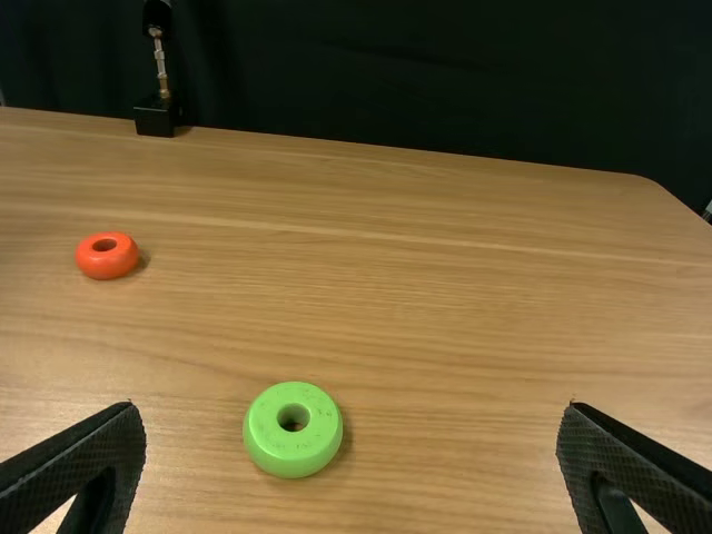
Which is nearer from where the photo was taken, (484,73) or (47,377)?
(47,377)

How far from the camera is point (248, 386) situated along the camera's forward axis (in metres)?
0.266

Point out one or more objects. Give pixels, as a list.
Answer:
- light green ring [292, 429]

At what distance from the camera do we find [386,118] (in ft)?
2.015

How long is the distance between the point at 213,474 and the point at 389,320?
0.161 m

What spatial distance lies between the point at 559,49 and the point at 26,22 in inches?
26.87

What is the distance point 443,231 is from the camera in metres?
0.439

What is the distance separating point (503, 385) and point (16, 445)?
284 millimetres

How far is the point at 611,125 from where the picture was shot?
1.991ft

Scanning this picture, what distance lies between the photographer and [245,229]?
1.317ft

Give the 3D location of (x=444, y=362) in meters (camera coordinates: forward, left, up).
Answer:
(0.299, -0.066, -0.065)

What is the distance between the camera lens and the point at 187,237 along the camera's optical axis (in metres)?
0.383

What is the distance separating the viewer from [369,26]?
0.554 m

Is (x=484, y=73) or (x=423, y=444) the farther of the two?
(x=484, y=73)

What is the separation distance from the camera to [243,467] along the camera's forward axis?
8.88 inches

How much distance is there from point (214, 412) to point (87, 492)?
0.174 m

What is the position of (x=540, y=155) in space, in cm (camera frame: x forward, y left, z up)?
(63.6, -28.3, 16.9)

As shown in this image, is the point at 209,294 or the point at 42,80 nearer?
the point at 209,294
